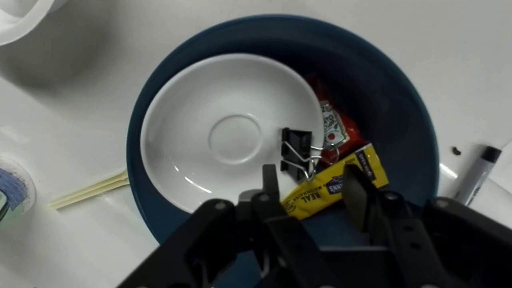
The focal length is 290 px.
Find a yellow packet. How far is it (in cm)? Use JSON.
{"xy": [317, 193], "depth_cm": 20.6}
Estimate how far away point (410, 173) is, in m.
0.163
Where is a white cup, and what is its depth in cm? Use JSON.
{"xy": [17, 28], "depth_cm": 17.8}
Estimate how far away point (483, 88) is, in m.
0.189
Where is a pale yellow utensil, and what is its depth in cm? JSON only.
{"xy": [118, 180], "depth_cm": 26.0}
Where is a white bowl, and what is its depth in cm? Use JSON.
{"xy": [223, 108], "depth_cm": 19.0}
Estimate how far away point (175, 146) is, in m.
0.190
